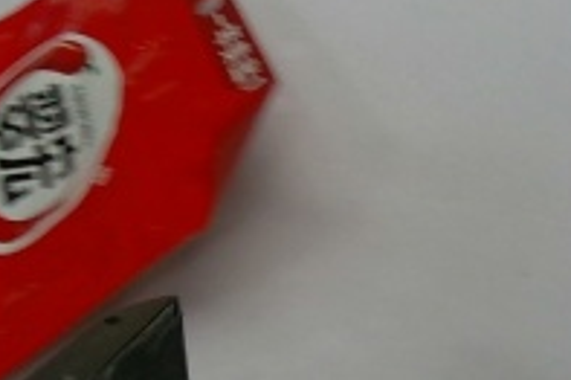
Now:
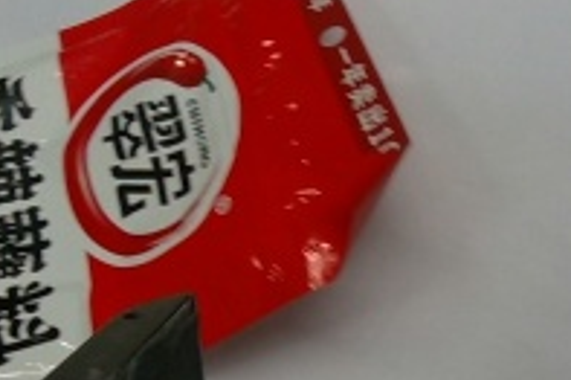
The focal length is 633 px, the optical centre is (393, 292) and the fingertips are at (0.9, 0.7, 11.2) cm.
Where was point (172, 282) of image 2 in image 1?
[52, 261]
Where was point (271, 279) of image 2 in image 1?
[143, 242]
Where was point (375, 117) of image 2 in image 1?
[248, 69]
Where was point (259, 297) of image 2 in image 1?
[130, 262]
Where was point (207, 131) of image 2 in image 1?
[91, 114]
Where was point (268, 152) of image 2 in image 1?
[148, 123]
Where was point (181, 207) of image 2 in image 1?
[63, 186]
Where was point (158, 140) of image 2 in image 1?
[43, 128]
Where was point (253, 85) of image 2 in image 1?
[136, 66]
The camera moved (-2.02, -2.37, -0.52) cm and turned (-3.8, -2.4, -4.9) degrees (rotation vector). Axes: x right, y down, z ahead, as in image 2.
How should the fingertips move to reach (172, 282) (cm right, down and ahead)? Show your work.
Match in image 1: (52, 261)
Lens distortion: small
With the camera's turn undone = (52, 261) rotated by (3.8, 2.4, 4.9) degrees = (89, 192)
Parallax in y = 192 - 282 = -90 px
Pixels from centre = 192 - 292 = -100 px
Depth = (focal length * move down - pixels from centre * move ahead) / parallax = (633 * (-2.37) - (-100) * (-0.52)) / (-90) = (-1500.21 - 52) / (-90) = -1552.21 / (-90) = 17.2 cm
Right of the camera = (x - centre x) * depth / focal length = (172 - 393) * 17.2 / 633 = -6.0 cm
Down from the camera = (y - centre y) * depth / focal length = (282 - 292) * 17.2 / 633 = -0.3 cm
From the fingertips = (right, down, depth) - fingertips = (-6.0, -0.3, 17.2) - (0.9, 0.7, 11.2) = (-6.9, -1.0, 6.0) cm
Between the fingers? no
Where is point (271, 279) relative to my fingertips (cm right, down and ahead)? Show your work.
Match in image 1: (143, 242)
Lens distortion: small
With the camera's turn undone = (143, 242) rotated by (3.8, 2.4, 4.9) degrees = (178, 181)
Parallax in y = 181 - 279 = -98 px
Pixels from centre = 181 - 292 = -111 px
Depth = (focal length * move down - pixels from centre * move ahead) / parallax = (633 * (-2.37) - (-111) * (-0.52)) / (-98) = (-1500.21 - 57.72) / (-98) = -1557.93 / (-98) = 15.9 cm
Right of the camera = (x - centre x) * depth / focal length = (271 - 393) * 15.9 / 633 = -3.1 cm
Down from the camera = (y - centre y) * depth / focal length = (279 - 292) * 15.9 / 633 = -0.3 cm
From the fingertips = (right, down, depth) - fingertips = (-3.1, -0.3, 15.9) - (0.9, 0.7, 11.2) = (-4.0, -1.0, 4.7) cm
Between the fingers? no
